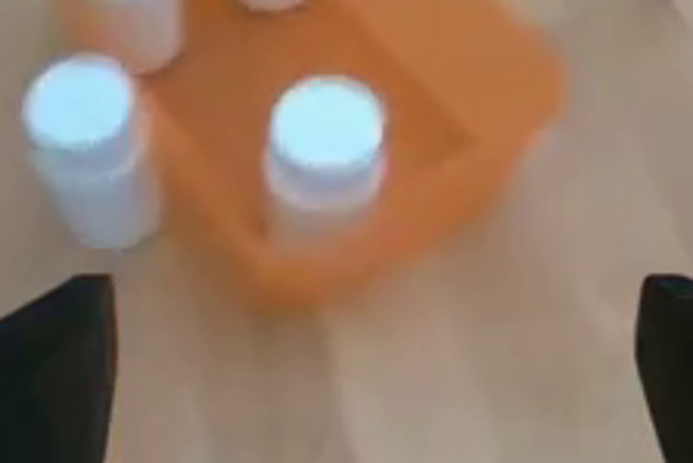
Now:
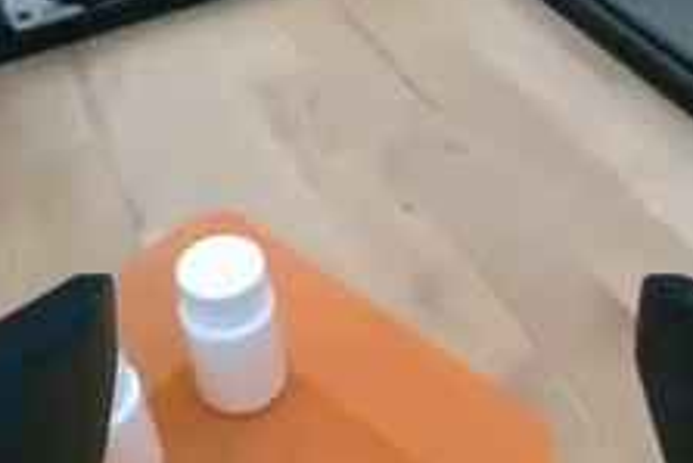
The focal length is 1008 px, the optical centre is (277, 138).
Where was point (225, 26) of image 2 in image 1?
out of view
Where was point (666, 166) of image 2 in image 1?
out of view
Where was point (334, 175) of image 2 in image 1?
out of view
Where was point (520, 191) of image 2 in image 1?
out of view
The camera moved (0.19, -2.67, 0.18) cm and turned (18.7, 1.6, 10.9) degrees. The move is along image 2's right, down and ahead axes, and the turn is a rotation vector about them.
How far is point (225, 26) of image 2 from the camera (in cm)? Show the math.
Match in image 1: out of view, so can't triangulate
Depth: about 68.8 cm
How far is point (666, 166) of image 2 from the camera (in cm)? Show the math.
Match in image 1: out of view, so can't triangulate
Depth: about 52.4 cm
